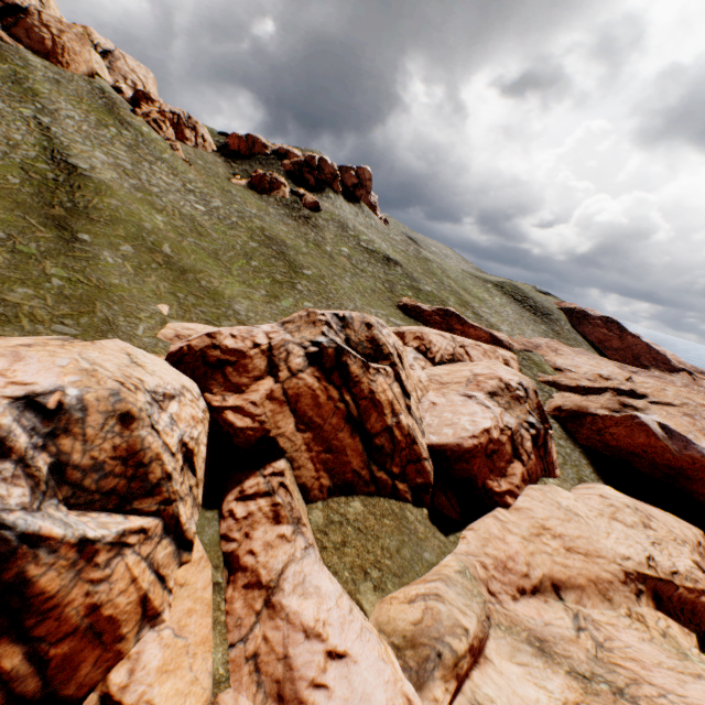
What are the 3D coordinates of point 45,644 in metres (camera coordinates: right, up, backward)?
(-8.05, -7.67, -9.25)

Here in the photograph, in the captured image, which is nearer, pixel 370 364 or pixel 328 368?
pixel 328 368

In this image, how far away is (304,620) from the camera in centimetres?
1316

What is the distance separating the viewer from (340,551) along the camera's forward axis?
1700 cm

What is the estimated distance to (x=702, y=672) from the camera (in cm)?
1581

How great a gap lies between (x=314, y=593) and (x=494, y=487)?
46.6 feet

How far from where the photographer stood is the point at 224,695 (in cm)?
1148

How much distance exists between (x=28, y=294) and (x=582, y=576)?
35.5 m

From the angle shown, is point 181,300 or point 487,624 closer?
point 487,624

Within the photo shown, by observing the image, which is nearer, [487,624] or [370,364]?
[487,624]

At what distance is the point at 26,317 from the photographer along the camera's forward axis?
63.4ft

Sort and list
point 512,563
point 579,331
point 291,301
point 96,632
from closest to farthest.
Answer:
point 96,632, point 512,563, point 291,301, point 579,331

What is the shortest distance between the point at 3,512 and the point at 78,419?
306cm

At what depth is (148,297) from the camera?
2523 cm

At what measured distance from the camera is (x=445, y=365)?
36000 mm

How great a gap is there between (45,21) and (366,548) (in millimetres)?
71273

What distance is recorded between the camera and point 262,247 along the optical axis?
4181 centimetres

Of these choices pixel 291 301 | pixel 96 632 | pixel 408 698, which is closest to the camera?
pixel 96 632

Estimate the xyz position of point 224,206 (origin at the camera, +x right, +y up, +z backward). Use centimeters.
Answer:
(-1667, 1896, -4578)

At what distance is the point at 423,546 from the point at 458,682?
6.32 m

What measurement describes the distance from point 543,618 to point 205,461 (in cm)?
1834

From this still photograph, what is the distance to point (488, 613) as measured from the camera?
52.0ft

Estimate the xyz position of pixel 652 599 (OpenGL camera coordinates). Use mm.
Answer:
(17257, -14218, -20266)
